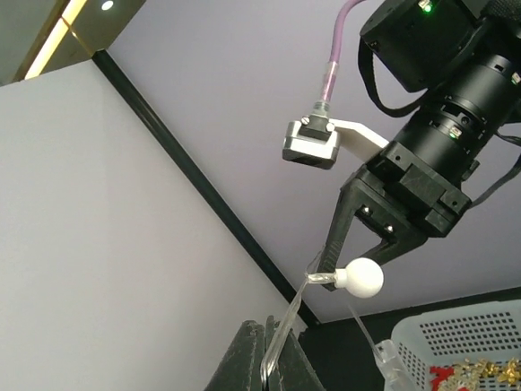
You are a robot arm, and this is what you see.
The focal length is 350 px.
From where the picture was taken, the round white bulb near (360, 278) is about 25.3 cm away.
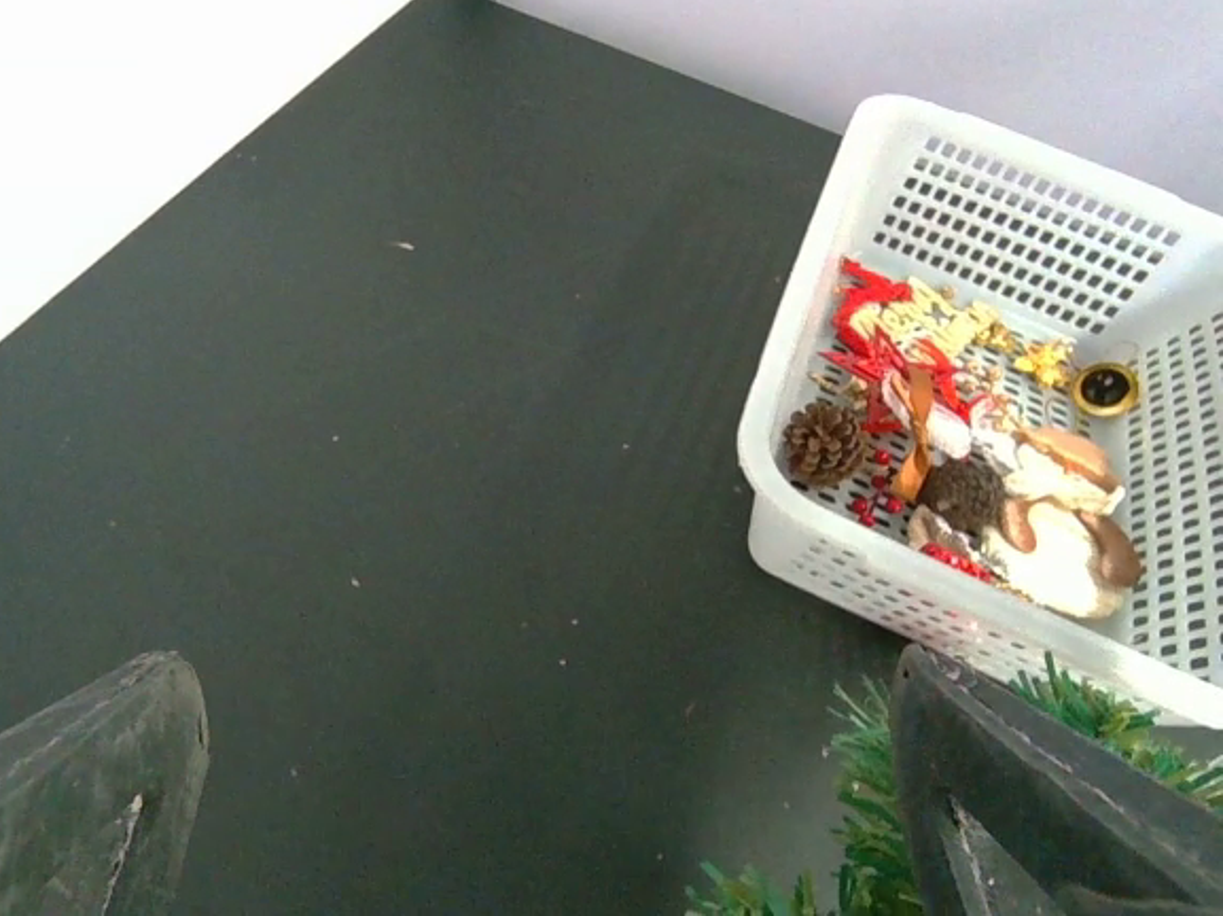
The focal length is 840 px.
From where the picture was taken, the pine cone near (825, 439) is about 43.2 cm away.
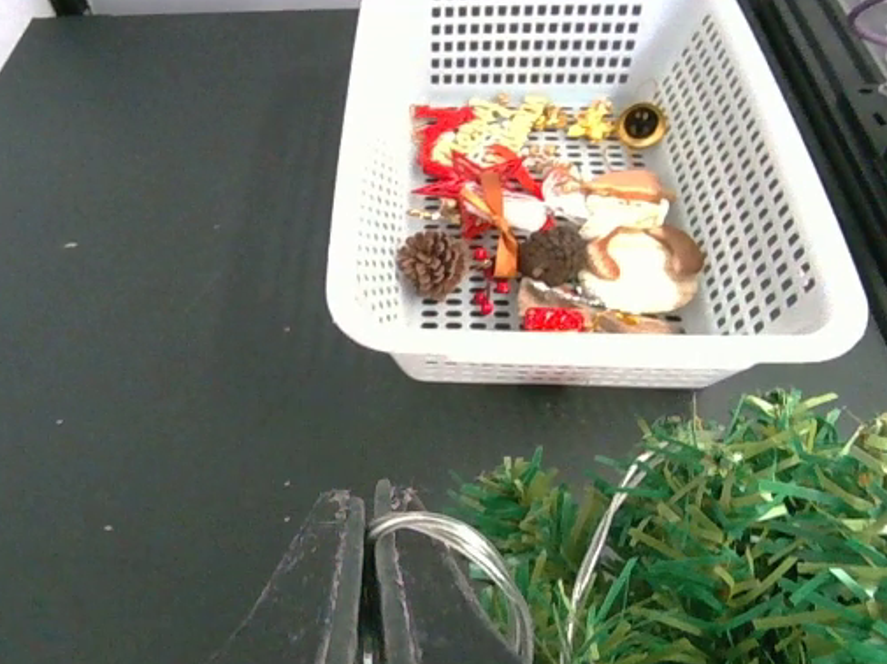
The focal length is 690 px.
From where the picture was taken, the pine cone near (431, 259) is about 44.3 cm away.
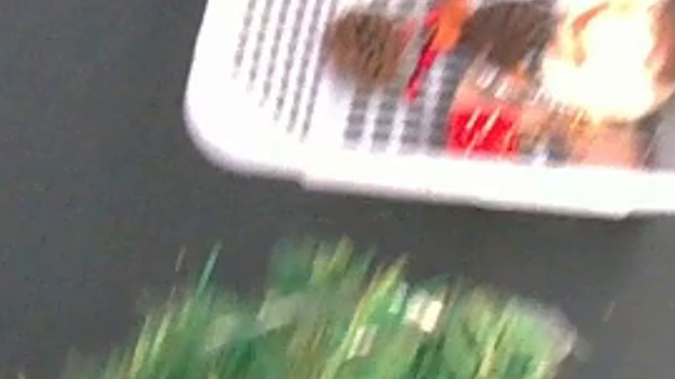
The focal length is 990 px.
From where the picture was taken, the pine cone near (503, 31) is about 52.4 cm away.
